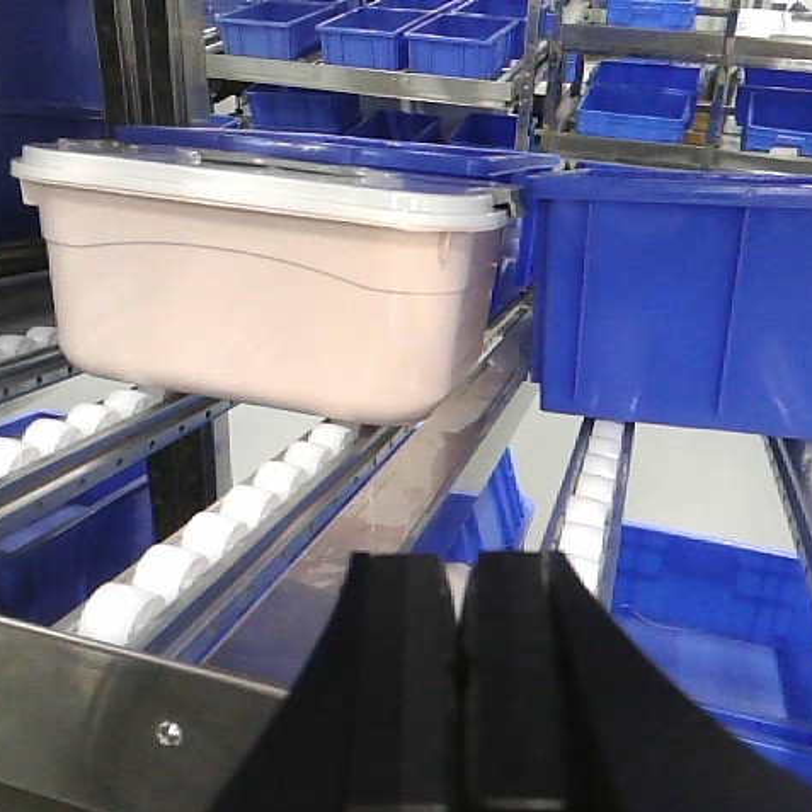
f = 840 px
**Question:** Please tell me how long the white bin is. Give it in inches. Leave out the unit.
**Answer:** 11.2

